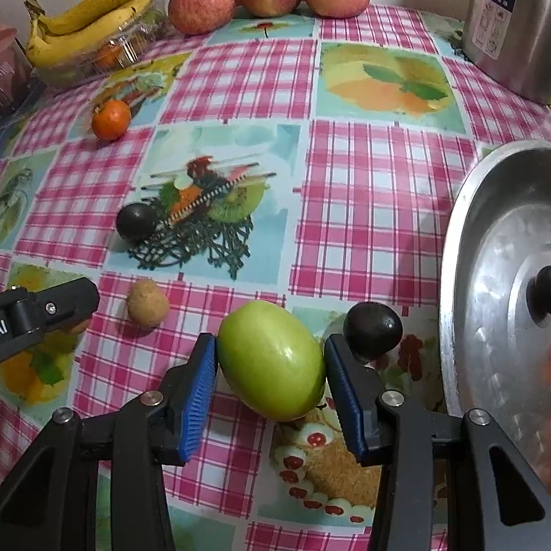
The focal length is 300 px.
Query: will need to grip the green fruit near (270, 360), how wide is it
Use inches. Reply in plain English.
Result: The green fruit near (270, 360) measures 1.4 in across.
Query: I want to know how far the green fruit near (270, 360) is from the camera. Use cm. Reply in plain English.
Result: The green fruit near (270, 360) is at a depth of 10.2 cm.
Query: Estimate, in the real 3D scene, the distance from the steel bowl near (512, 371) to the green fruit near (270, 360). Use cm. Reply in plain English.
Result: The straight-line distance between the steel bowl near (512, 371) and the green fruit near (270, 360) is 13.6 cm.
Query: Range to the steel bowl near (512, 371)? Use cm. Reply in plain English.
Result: Measured from the camera, the steel bowl near (512, 371) is 11.8 cm away.
